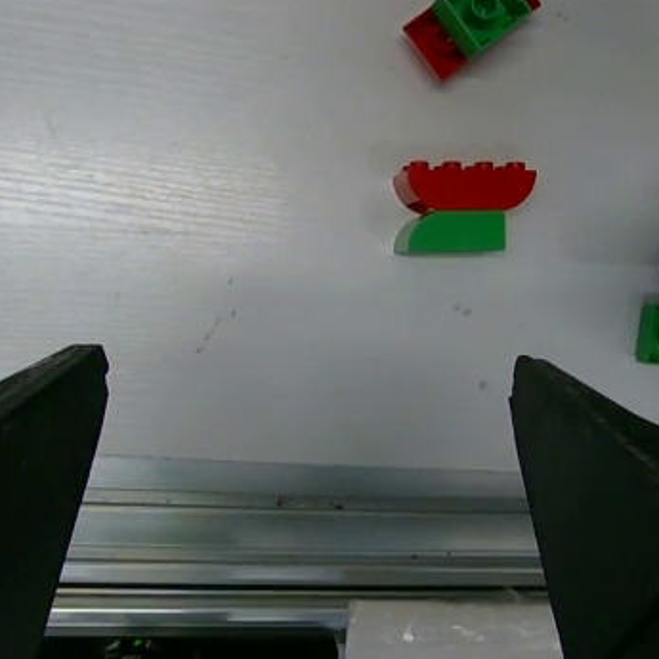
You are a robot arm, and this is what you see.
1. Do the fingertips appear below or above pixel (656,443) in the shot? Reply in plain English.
In the shot, the fingertips are above pixel (656,443).
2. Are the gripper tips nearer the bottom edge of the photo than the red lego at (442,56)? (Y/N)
Y.
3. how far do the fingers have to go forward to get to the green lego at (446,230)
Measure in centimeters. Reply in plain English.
Depth-wise, along the approach, the green lego at (446,230) lies in front of the fingers by 16.1 cm.
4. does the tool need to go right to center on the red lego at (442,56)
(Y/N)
Y
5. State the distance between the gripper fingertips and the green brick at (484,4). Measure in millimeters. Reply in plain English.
Right now, the green brick at (484,4) is 260 mm from the gripper tips.
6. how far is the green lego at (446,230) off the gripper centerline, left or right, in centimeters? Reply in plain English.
Centering the tool tip on the green lego at (446,230) calls for a sideways translation of 5.7 cm to the right.
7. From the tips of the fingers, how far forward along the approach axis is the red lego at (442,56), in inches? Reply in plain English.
The fingertips would come level with the red lego at (442,56) after a forward move of 9.2 in.
